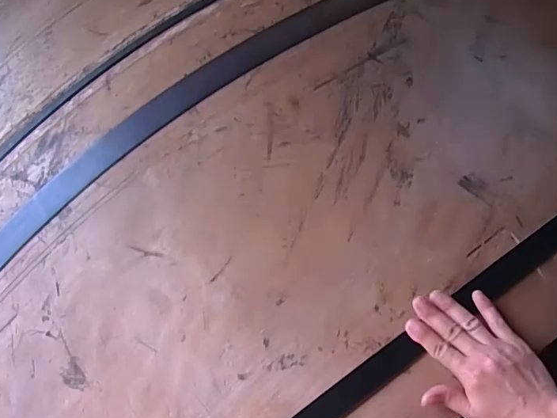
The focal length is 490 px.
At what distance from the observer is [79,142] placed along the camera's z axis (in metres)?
0.588

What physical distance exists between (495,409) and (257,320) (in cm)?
25.5

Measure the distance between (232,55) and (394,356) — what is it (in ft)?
1.358

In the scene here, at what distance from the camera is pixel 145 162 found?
0.564 metres

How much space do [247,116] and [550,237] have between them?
37.4 centimetres

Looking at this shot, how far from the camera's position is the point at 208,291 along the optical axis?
0.508 m

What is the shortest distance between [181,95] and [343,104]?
19.7 centimetres

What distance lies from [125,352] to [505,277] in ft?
1.375

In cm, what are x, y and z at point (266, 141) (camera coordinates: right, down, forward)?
(-1.5, -7.8, 55.5)

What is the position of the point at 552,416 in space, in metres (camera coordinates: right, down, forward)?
(0.252, 0.184, 0.368)

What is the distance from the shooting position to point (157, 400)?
0.476 metres

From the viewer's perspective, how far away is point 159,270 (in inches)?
20.60

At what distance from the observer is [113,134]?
584 mm

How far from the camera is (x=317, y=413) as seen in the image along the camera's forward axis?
1.493 ft

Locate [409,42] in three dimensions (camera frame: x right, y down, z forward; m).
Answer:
(0.153, -0.220, 0.585)

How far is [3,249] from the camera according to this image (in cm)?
55.6

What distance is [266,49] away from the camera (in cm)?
59.7
